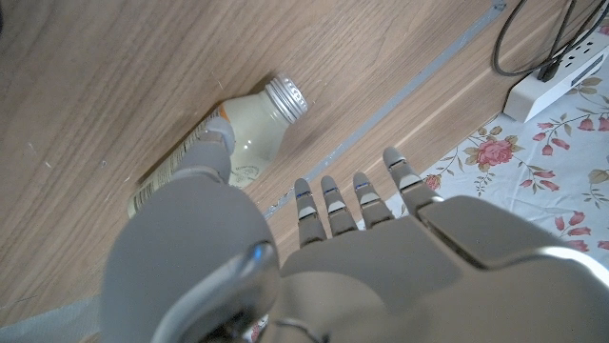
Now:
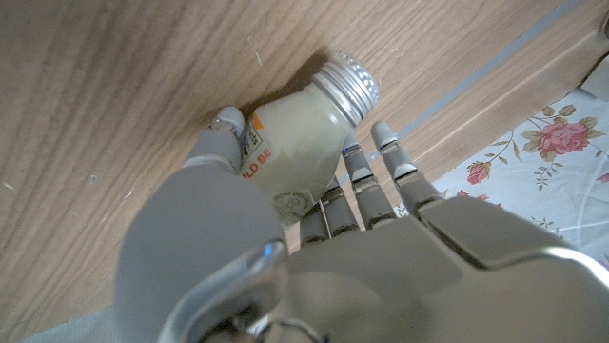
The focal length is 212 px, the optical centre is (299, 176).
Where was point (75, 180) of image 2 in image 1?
[91, 164]
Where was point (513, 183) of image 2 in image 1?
[459, 191]
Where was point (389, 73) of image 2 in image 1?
[320, 96]
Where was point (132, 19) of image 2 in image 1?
[141, 61]
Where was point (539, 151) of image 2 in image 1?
[477, 164]
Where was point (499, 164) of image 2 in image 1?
[447, 175]
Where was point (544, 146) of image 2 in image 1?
[481, 159]
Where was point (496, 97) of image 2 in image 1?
[424, 117]
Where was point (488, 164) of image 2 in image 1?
[439, 176]
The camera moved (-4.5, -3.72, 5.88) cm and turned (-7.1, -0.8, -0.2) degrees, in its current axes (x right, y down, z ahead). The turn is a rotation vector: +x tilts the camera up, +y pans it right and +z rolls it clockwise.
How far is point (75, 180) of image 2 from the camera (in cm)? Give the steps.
Match in image 1: (91, 164)
Lens distortion: small
Corrected for the turn = (91, 164) rotated by (7.1, 0.8, 0.2) degrees = (94, 137)
Disparity in y = 137 - 180 = -43 px
Pixels from centre = 137 - 176 = -39 px
Depth = (focal length * move down - pixels from centre * move ahead) / disparity = (212 * (-3.72) - (-39) * 5.88) / (-43) = (-788.64 - (-229.32)) / (-43) = -559.32 / (-43) = 13.0 cm
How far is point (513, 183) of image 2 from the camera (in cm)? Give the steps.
Match in image 1: (459, 191)
Lens distortion: small
Corrected for the turn = (459, 191) rotated by (7.1, 0.8, 0.2) degrees = (463, 165)
Disparity in x = 463 - 513 = -50 px
Pixels from centre = 463 - 299 = 164 px
Depth = (focal length * move right - pixels from centre * move ahead) / disparity = (212 * (-4.5) - 164 * 5.88) / (-50) = (-954 - 964.32) / (-50) = -1918.32 / (-50) = 38.4 cm
